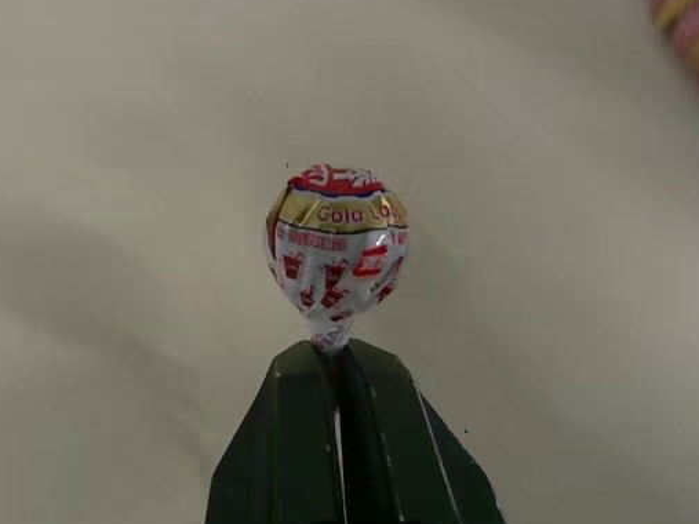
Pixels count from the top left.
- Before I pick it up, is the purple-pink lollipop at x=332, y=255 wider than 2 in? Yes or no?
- no
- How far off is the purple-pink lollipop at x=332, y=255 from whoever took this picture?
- about 0.09 m
